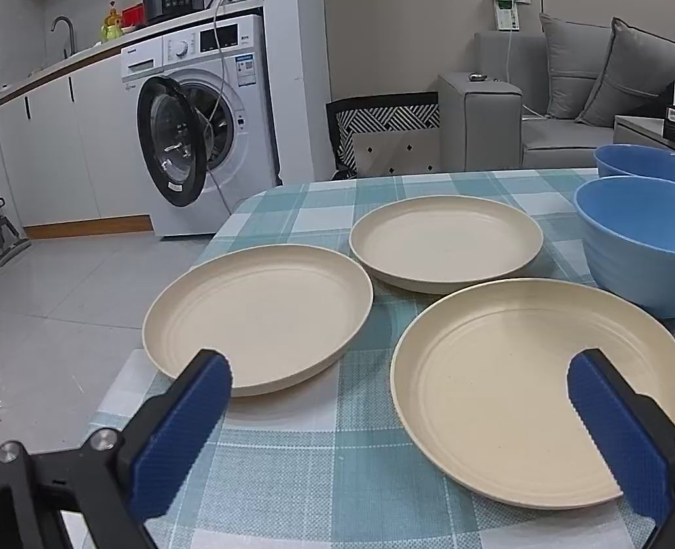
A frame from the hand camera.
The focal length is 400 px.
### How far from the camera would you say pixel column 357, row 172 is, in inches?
approx. 77.4 in

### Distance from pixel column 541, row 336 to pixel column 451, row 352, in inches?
approx. 2.8 in

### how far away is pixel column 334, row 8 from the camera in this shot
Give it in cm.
approx. 157.4 cm

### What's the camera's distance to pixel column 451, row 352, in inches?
approx. 10.6 in

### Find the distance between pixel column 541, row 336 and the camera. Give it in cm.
approx. 26.6 cm

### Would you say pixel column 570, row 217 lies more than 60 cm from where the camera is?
nope

